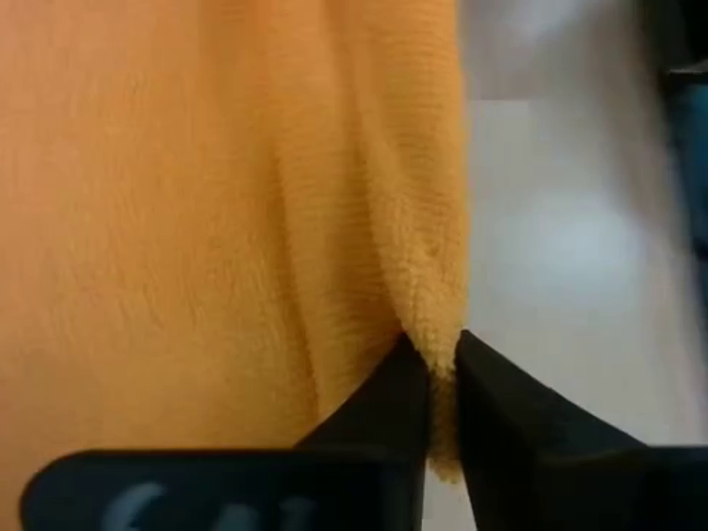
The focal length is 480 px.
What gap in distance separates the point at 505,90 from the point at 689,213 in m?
0.086

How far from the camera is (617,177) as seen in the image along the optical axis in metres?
0.147

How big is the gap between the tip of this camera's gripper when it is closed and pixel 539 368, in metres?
0.043

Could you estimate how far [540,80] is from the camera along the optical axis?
139 mm

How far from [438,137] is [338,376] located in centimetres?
5.5

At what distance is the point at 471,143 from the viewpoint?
0.423 ft

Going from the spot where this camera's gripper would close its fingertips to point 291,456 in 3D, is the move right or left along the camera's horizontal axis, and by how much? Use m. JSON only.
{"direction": "left", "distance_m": 0.023}

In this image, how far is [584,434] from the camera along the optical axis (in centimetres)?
5.8

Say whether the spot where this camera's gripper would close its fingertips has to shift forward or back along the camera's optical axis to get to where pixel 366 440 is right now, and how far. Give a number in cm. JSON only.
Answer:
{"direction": "back", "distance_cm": 4.9}

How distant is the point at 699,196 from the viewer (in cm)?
16.4

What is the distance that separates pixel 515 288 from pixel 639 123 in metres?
0.078

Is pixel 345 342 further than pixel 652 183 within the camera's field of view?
No

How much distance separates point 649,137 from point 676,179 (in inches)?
0.74

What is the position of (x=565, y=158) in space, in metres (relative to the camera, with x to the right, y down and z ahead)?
(0.064, -0.032, 0.140)

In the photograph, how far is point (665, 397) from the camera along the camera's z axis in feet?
0.493

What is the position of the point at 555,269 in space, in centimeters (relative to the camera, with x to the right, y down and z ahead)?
(5.9, 0.1, 13.6)

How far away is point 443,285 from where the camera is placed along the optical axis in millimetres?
93

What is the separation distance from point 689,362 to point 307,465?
0.171m

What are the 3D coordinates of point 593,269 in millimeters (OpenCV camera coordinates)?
(74, 1, 141)

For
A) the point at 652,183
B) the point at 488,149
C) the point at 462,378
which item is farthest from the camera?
the point at 652,183

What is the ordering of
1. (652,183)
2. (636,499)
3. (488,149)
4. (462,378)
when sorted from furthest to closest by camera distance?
(652,183) > (488,149) > (462,378) > (636,499)

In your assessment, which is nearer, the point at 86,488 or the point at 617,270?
the point at 86,488

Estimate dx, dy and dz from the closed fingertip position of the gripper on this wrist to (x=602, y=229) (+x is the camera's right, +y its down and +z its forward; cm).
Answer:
(5.9, -3.2, 3.6)

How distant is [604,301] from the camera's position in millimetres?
142

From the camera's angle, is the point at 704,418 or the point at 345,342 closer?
the point at 345,342

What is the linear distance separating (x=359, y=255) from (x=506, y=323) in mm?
52

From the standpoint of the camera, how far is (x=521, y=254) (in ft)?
0.433
